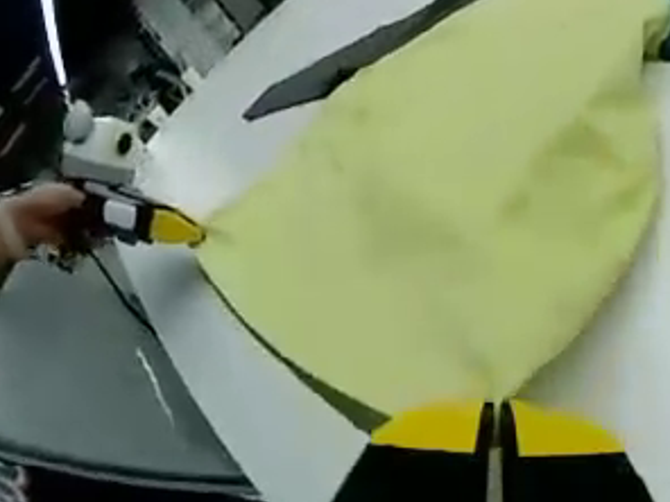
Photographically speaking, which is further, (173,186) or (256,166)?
(173,186)

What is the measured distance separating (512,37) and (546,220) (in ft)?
0.648

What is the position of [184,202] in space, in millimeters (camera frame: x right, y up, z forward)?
(-218, 61, 659)

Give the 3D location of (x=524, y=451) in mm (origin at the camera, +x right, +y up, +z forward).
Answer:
(34, -40, 83)

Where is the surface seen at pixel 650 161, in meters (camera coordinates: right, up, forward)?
(0.126, 0.034, 0.159)

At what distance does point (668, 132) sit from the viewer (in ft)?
0.550

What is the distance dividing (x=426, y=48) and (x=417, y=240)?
0.246 meters

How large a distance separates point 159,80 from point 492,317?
5.423 meters

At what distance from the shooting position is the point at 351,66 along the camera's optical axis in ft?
1.721

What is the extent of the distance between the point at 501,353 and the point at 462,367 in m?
0.016

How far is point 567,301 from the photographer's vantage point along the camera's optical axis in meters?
0.145

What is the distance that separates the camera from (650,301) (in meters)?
0.136

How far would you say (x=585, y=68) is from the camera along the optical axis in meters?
0.211

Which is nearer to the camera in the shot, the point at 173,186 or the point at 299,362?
the point at 299,362

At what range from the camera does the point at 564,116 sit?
190 millimetres

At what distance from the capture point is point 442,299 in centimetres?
18.6

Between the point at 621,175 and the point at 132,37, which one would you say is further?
the point at 132,37

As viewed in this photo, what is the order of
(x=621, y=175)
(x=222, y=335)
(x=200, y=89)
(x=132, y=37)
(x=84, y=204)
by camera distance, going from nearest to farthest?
(x=621, y=175) → (x=222, y=335) → (x=84, y=204) → (x=200, y=89) → (x=132, y=37)

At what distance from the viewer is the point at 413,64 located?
0.381 metres

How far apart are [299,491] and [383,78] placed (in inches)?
13.08

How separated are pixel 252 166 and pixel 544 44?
354 mm

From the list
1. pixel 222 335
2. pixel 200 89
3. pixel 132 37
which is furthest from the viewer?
pixel 132 37

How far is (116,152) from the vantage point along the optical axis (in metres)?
0.445
